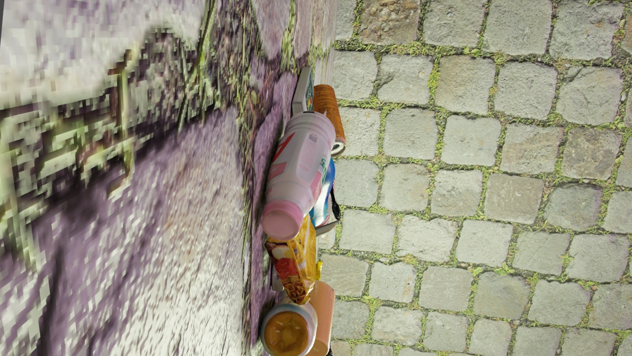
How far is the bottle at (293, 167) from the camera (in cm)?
52.6
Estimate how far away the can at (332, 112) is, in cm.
89.8
